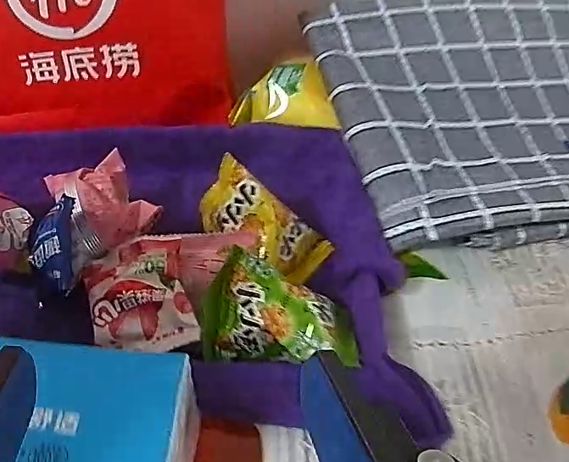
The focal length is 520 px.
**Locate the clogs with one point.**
Not found

